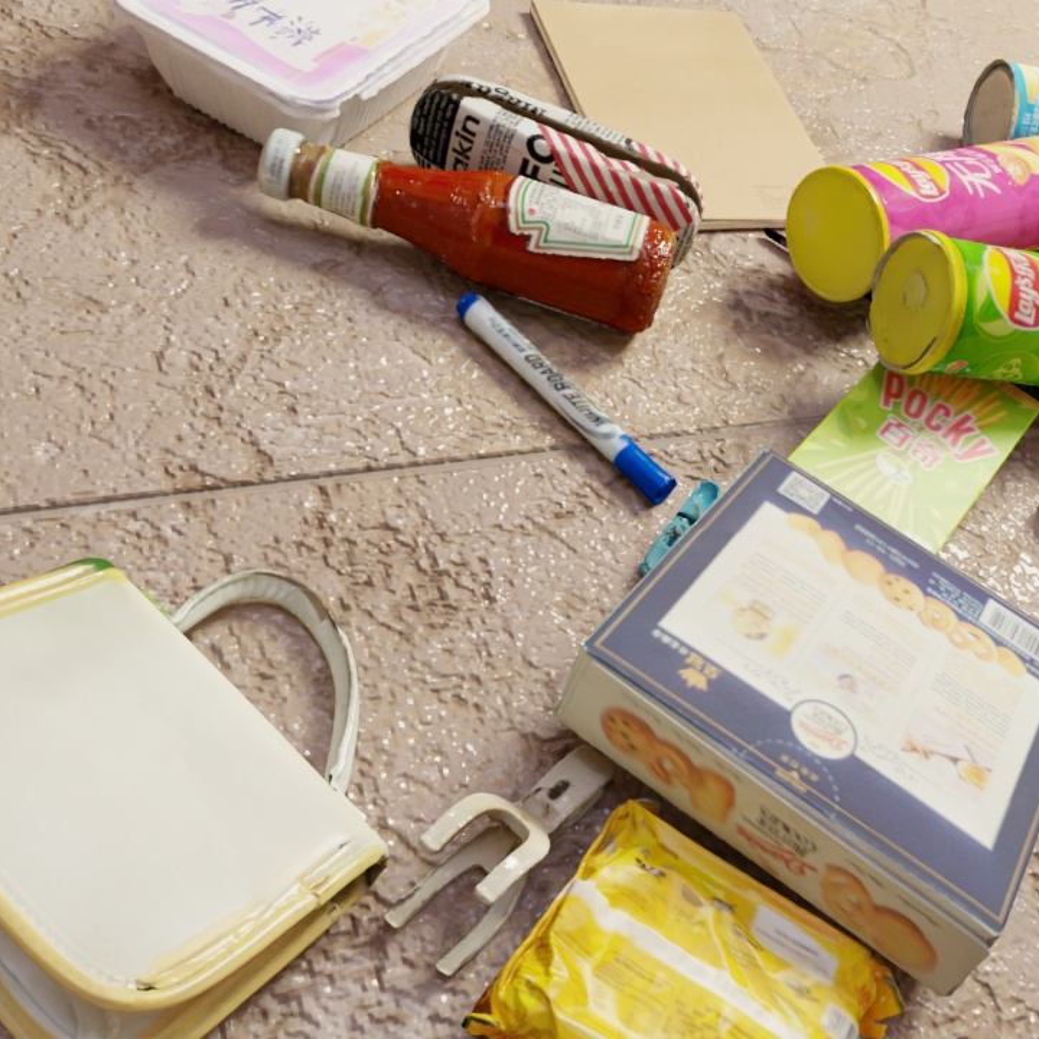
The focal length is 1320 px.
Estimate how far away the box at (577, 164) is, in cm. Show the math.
Endpoints: (414, 107), (700, 218)
Physical span ~ 16.2 cm
Span in the image = sqrt((700 - 414)**2 + (218 - 107)**2) = 307 px
Depth = focal length * physical span / span in the image = 1320 * 16.2 / 307 = 69.7 cm
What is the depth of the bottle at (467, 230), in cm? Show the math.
Endpoints: (261, 153), (665, 282)
Physical span ~ 21.3 cm
Span in the image = sqrt((665 - 261)**2 + (282 - 153)**2) = 424 px
Depth = focal length * physical span / span in the image = 1320 * 21.3 / 424 = 66.3 cm
